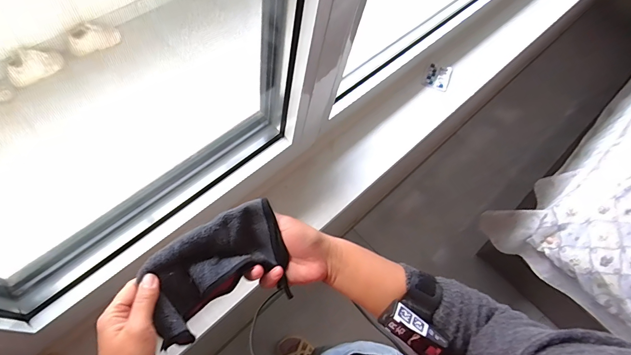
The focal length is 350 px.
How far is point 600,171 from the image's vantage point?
1256 mm

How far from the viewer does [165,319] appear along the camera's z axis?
1.113 ft

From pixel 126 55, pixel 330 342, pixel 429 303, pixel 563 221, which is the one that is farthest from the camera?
pixel 126 55

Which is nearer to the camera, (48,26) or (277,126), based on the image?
(277,126)

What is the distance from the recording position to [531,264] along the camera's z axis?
4.343ft

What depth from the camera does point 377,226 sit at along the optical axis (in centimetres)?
200.9

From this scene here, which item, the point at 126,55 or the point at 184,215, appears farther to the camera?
the point at 126,55

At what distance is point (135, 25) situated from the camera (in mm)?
1943

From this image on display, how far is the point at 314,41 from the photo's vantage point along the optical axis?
41.5 cm

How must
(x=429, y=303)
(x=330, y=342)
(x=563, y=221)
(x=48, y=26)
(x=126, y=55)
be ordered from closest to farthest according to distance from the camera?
(x=429, y=303) < (x=563, y=221) < (x=330, y=342) < (x=48, y=26) < (x=126, y=55)

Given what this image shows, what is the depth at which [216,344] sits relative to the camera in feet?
4.142

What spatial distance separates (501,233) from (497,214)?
0.235 feet

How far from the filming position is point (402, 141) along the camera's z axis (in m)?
0.837

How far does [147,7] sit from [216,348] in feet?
6.132

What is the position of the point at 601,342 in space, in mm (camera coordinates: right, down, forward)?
(222, 130, 297)

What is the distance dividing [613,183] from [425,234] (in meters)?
0.881

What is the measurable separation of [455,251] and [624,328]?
2.486ft

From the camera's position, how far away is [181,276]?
1.200ft

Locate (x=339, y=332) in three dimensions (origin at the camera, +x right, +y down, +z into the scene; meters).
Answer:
(0.087, 0.599, 1.357)

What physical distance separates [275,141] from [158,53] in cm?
180.9

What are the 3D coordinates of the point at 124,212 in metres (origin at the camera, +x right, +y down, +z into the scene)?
(-0.312, 0.057, 0.543)

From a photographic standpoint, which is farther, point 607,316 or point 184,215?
point 607,316

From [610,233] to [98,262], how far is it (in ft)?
4.484
